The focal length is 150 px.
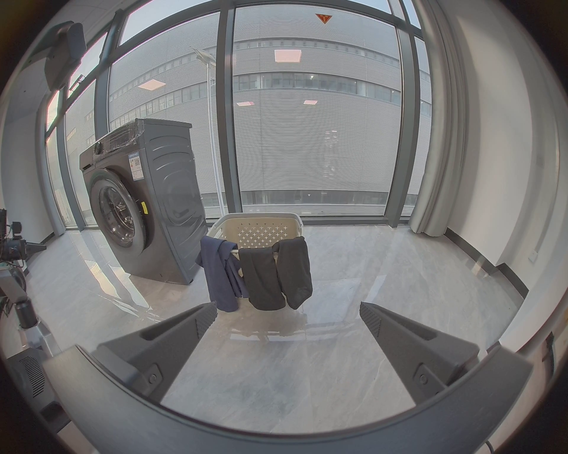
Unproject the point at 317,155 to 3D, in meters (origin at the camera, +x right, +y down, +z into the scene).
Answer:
(0.274, -0.583, 1.172)

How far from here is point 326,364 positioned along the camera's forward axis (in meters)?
0.431

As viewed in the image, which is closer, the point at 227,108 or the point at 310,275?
the point at 310,275

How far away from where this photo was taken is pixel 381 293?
69.2cm

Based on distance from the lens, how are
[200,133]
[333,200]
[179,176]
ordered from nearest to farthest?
1. [179,176]
2. [200,133]
3. [333,200]

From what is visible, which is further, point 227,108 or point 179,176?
point 227,108

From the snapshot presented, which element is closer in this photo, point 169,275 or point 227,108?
point 169,275

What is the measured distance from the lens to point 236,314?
0.627m

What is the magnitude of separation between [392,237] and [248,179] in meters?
1.330

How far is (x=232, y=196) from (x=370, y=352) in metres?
1.258

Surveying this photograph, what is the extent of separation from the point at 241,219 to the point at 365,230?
1076 mm

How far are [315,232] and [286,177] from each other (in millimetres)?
518

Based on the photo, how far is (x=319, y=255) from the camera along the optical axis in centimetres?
100.2

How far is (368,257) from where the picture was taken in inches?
37.92

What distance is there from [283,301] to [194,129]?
1.384 metres

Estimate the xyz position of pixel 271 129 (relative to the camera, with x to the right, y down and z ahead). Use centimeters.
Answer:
(-10.1, -75.5, 106.8)

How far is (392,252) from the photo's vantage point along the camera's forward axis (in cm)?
99.3

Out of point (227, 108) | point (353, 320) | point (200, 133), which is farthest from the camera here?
point (200, 133)

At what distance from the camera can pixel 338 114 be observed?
3.307 ft

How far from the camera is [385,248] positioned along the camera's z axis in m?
1.036

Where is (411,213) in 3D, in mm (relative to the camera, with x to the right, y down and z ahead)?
(1228, -131, 1219)

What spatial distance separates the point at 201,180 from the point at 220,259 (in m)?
1.020

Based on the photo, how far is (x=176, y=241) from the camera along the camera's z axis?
2.170 feet
